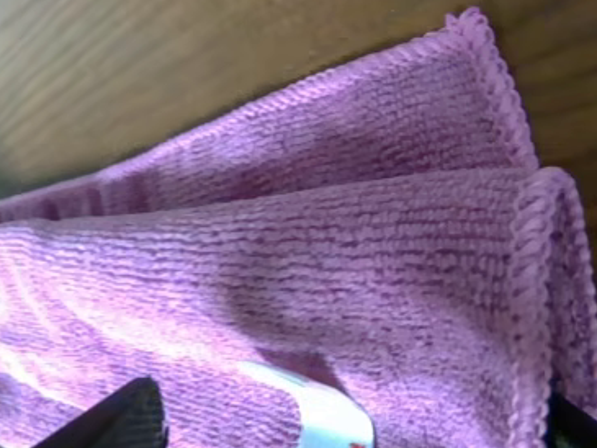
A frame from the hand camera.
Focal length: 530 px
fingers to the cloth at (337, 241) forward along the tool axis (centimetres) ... 1
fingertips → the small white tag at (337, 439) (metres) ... 0.02
